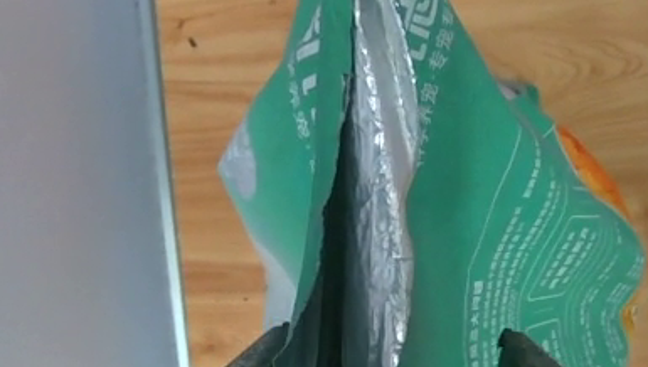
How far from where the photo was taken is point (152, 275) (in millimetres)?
548

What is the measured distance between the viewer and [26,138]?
455mm

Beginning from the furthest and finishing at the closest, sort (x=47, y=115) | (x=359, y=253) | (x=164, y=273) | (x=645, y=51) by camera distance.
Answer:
(x=164, y=273), (x=47, y=115), (x=645, y=51), (x=359, y=253)

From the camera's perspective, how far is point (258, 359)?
12.1 centimetres

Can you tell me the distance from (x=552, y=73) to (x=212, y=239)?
0.255 metres

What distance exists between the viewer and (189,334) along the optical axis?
0.534 m

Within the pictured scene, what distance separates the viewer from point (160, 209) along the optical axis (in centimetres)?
55.4

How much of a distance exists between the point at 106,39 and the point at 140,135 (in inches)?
2.70

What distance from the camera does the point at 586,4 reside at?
0.429 meters

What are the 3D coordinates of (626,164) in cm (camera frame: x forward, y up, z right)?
(42.5, 1.2, 18.3)

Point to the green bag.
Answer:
(487, 233)

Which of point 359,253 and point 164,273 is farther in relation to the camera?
point 164,273

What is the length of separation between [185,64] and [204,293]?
0.160 meters

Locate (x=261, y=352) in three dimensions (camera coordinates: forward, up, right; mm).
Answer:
(125, -29, -10)

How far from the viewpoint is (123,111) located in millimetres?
533

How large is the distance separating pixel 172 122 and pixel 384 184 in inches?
16.59

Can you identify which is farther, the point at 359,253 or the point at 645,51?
the point at 645,51

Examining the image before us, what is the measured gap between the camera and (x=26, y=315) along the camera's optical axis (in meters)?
0.442
